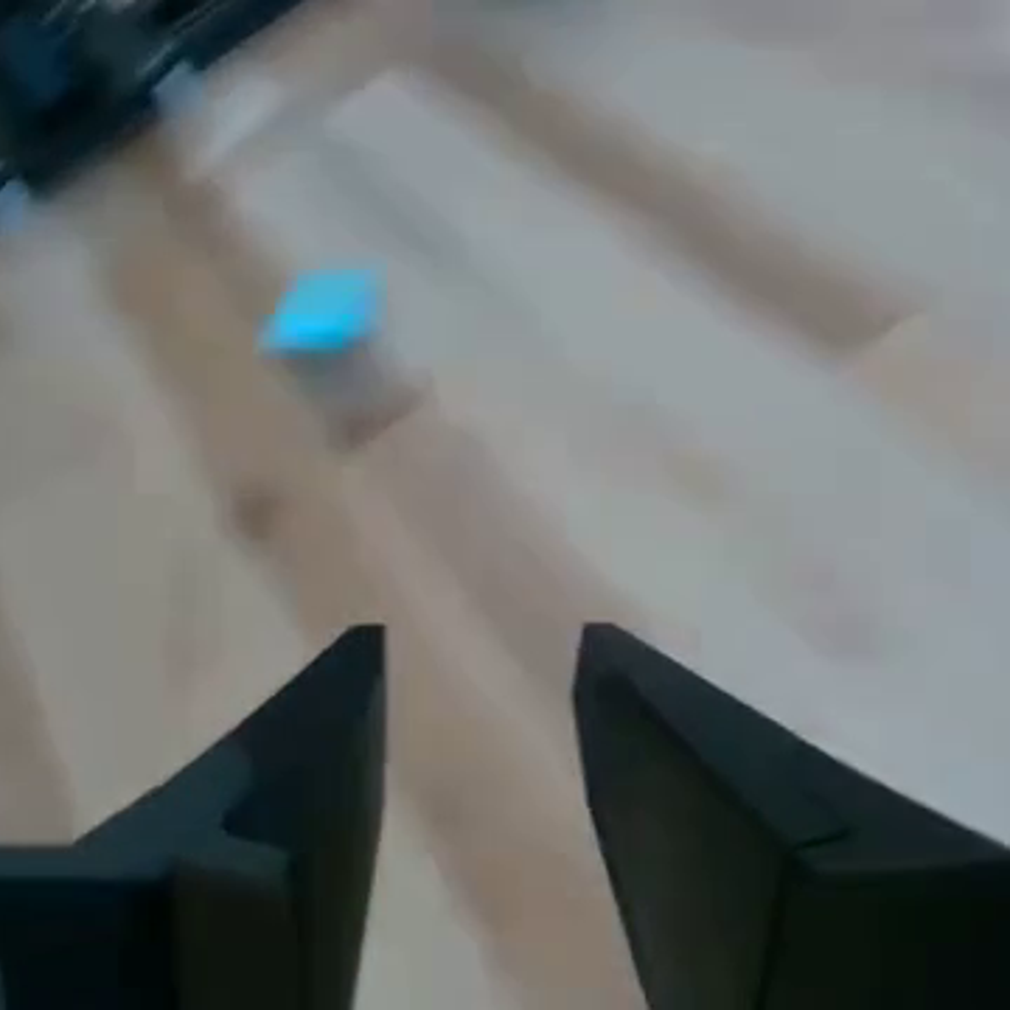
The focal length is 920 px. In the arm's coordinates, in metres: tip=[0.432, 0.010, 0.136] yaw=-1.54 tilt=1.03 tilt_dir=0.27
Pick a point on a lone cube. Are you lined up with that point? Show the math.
Lone cube: at (326, 310)
Where the gripper would land if it went straight down: (665, 912)
Gap right in the picture ~ -0.089 m
Gap up in the picture ~ 0.222 m
Picture right, in the arm's axes = (cos(yaw), sin(yaw)) = (cos(-1.54), sin(-1.54)) = (0.031, -1.000)
Picture up, in the arm's axes = (-sin(yaw), cos(yaw)) = (1.000, 0.031)
Move = gap right * picture right + gap up * picture up = -0.089 * (0.031, -1.000) + 0.222 * (1.000, 0.031) = (0.219, 0.096) m
New position = tip + move = (0.432, 0.010) + (0.219, 0.096) = (0.651, 0.106) m
Length of the move = sqrt(0.219**2 + 0.096**2) = 0.239 m
Lined up (within 0.02 m)? 0.239 >= 0.02, so no
